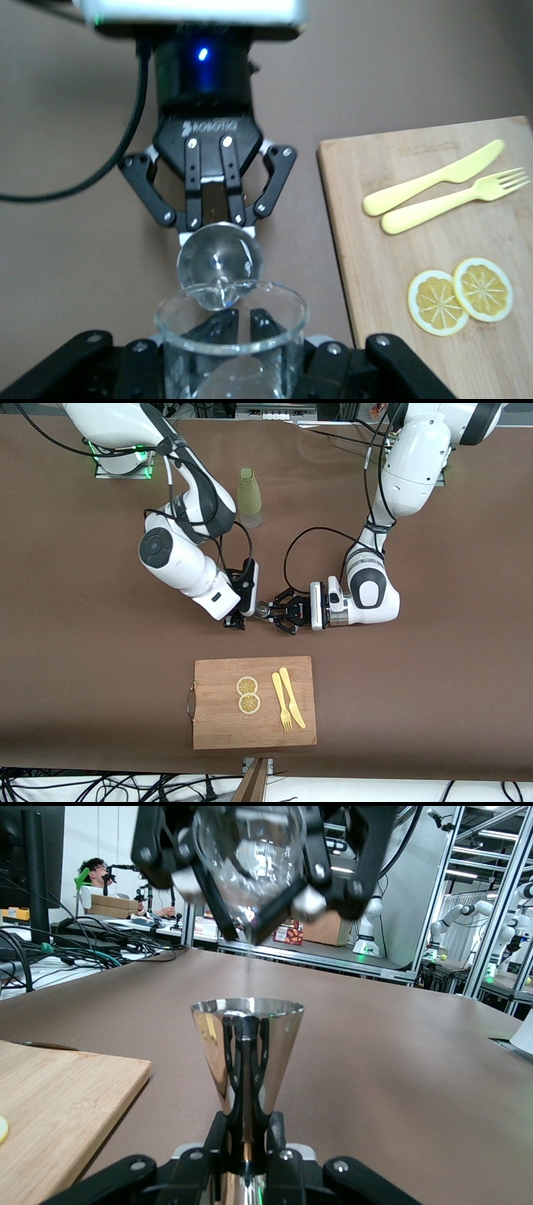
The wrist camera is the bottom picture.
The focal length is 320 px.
Compute the depth of the point at (19, 1092) in camera coordinates.

27.0 cm

How far is the point at (80, 1038) from me, looking through this camera?

41.9 cm

how much further back is the point at (346, 1016) compared to the point at (345, 1034)

12.0 cm

Report the point-to-point distance between the point at (80, 1038) and the point at (359, 900).

38.9 cm

What's the distance from my viewpoint to the point at (351, 1171)?

10.6 cm

Would you say the point at (202, 956) lies more than 60 cm from where the camera is?

yes

